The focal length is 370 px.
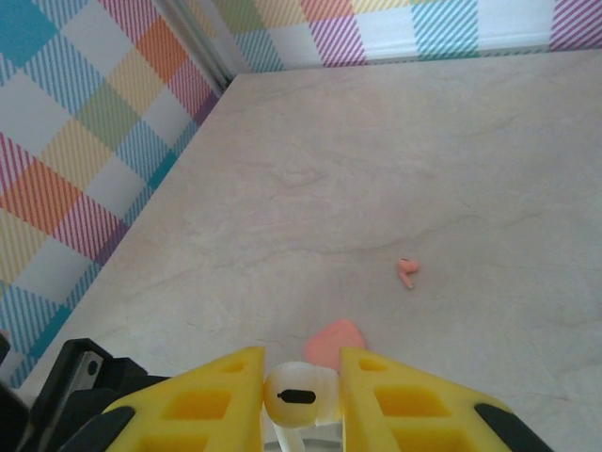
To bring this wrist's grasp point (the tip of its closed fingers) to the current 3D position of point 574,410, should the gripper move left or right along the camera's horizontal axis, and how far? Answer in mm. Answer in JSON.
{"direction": "right", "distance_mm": 212}

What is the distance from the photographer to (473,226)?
0.39 m

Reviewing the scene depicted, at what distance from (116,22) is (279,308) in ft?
1.83

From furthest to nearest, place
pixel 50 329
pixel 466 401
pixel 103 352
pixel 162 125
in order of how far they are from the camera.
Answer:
pixel 162 125
pixel 50 329
pixel 103 352
pixel 466 401

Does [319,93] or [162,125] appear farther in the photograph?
[162,125]

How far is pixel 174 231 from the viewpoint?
0.58 metres

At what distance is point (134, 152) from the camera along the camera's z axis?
2.250 feet

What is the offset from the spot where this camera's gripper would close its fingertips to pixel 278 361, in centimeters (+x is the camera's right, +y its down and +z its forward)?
(-2.1, 11.0, 30.6)

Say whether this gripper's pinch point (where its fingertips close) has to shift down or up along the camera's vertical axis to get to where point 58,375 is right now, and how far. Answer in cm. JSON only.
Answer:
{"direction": "down", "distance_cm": 2.6}

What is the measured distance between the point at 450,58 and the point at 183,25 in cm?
49.4

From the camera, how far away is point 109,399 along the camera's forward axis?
0.460 ft

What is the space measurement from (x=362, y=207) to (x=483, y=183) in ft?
0.46

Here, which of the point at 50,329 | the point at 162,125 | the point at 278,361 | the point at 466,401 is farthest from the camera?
the point at 162,125

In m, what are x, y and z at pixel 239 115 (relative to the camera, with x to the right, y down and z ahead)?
(-0.107, -0.209, 0.691)

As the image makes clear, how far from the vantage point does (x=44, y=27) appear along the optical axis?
536 mm

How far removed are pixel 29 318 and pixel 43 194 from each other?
0.20 m

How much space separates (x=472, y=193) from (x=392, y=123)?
16.5cm

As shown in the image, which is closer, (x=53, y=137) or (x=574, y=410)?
(x=574, y=410)

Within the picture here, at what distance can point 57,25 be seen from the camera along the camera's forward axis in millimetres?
549

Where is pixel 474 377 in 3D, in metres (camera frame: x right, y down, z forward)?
(0.155, 0.130, 0.319)

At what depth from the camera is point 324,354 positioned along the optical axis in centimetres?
36.3

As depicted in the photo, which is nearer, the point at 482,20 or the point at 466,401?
the point at 466,401

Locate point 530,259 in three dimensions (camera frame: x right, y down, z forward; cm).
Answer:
(22.5, 3.1, 35.3)

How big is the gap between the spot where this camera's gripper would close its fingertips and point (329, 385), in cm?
0.9

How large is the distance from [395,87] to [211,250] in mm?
369

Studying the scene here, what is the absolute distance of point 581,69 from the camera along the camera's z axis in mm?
446

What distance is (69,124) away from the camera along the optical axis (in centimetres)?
58.3
